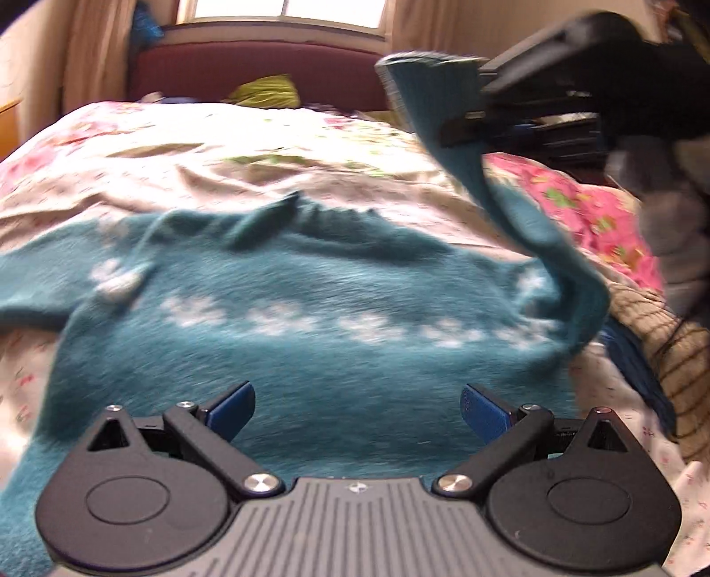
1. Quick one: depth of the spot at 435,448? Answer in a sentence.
The spot at 435,448 sits about 19.8 centimeters away.
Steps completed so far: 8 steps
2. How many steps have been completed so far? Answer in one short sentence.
So far, 8 steps have been completed.
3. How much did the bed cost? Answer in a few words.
Can't tell from the photo.
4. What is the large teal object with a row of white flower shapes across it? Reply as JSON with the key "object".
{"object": "sweater"}
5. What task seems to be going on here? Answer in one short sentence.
A teal sweater laid out on a bed seems to be getting folded, with one sleeve being lifted.
